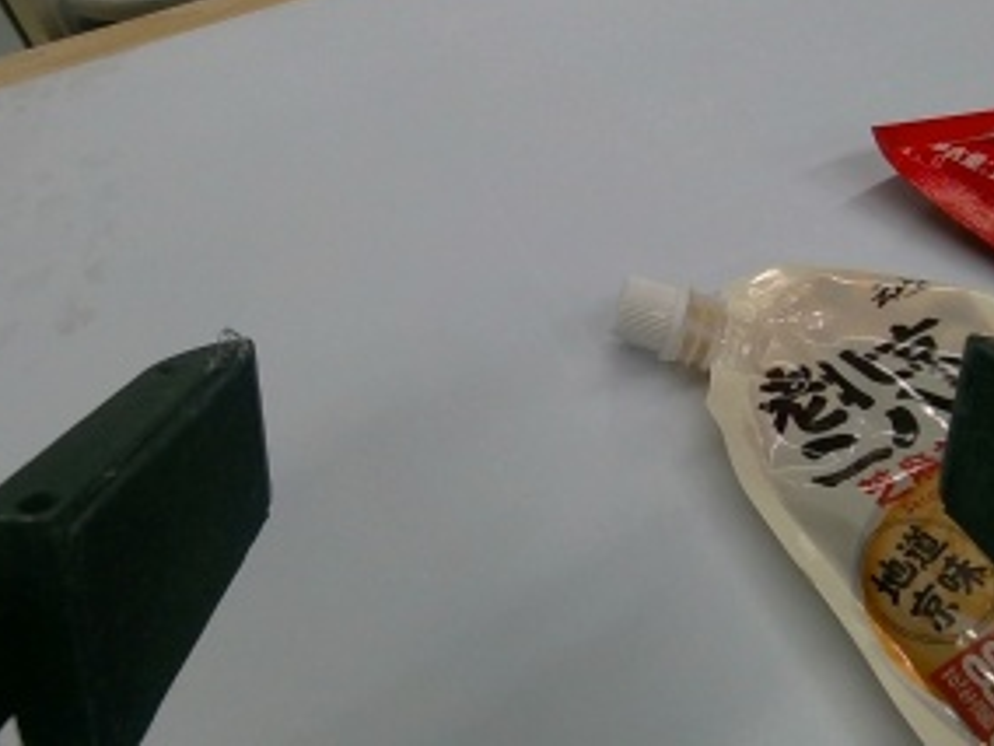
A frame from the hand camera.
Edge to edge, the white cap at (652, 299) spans 1.7 cm.
